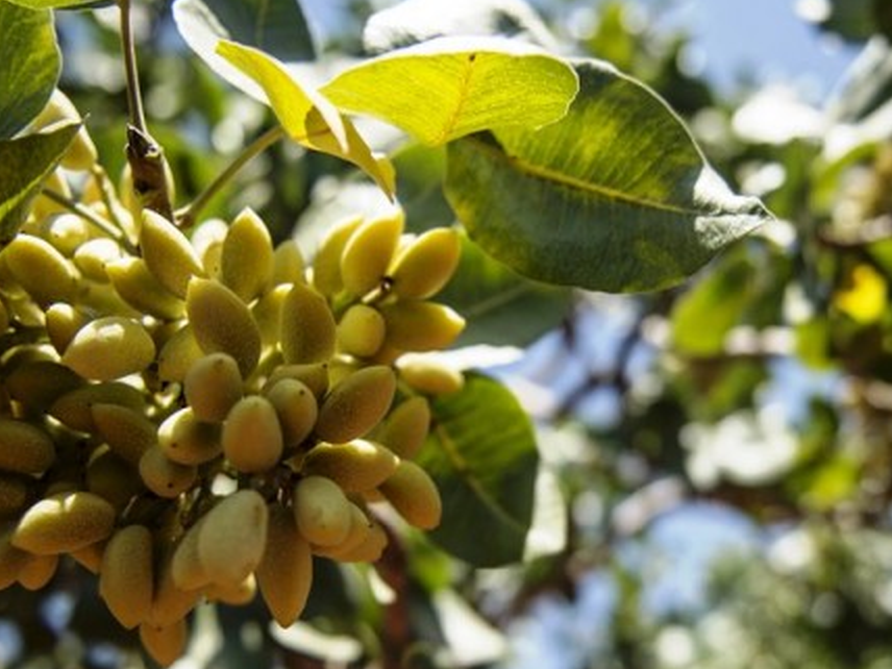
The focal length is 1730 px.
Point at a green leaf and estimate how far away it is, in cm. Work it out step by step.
Pixel: (597, 194)
Edges: (447, 178), (763, 207)
Apparent size = √((763 − 447)² + (207 − 178)²) = 317 px
Actual size ≈ 6.3 cm
Distance from the camera = focal length × actual size ÷ apparent size = 1730 × 6.3 ÷ 317 = 34.4 cm
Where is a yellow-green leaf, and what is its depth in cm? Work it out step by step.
Pixel: (459, 88)
Edges: (324, 90), (578, 84)
Apparent size = √((578 − 324)² + (90 − 84)²) = 254 px
Actual size ≈ 4.6 cm
Distance from the camera = focal length × actual size ÷ apparent size = 1730 × 4.6 ÷ 254 = 31.3 cm
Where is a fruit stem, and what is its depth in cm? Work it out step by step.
Pixel: (228, 176)
Edges: (178, 224), (278, 126)
Apparent size = √((278 − 178)² + (224 − 126)²) = 140 px
Actual size ≈ 2.9 cm
Distance from the camera = focal length × actual size ÷ apparent size = 1730 × 2.9 ÷ 140 = 35.8 cm
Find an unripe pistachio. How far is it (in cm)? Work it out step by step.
Pixel: (284, 567)
Edges: (282, 505), (286, 628)
Apparent size = √((286 − 282)² + (628 − 505)²) = 123 px
Actual size ≈ 2.2 cm
Distance from the camera = focal length × actual size ÷ apparent size = 1730 × 2.2 ÷ 123 = 30.9 cm
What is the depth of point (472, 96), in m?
0.318
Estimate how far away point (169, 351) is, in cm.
32.9
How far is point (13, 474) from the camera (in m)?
0.324
